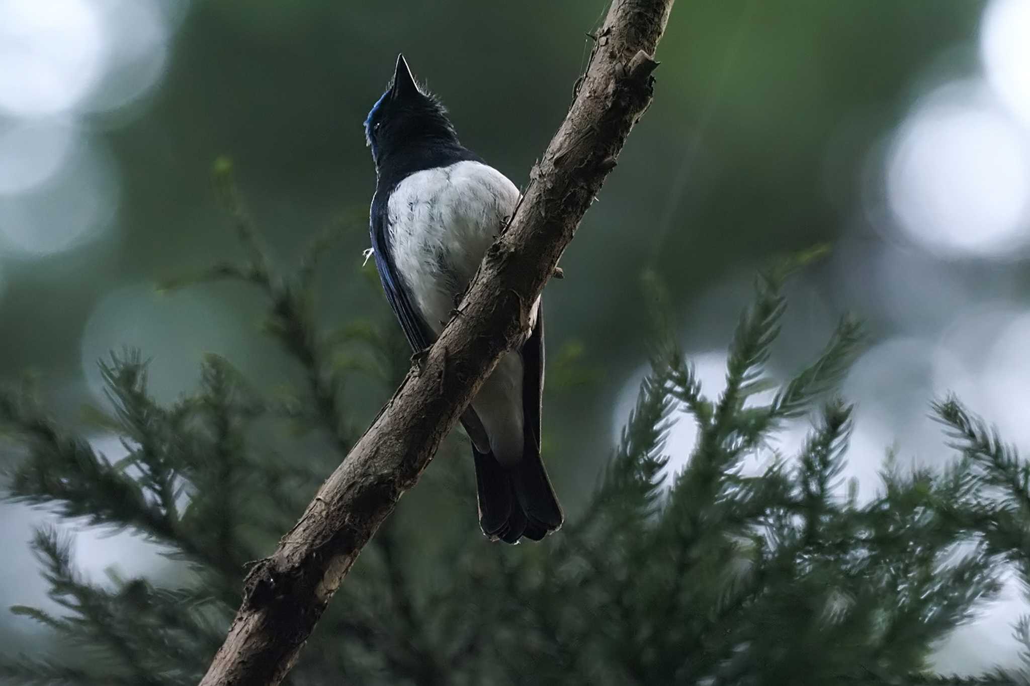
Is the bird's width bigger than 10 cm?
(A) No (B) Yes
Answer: A
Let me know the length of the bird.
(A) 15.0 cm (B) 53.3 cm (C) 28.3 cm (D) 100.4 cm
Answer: A
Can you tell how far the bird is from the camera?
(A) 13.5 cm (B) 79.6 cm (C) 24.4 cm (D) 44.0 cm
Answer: D
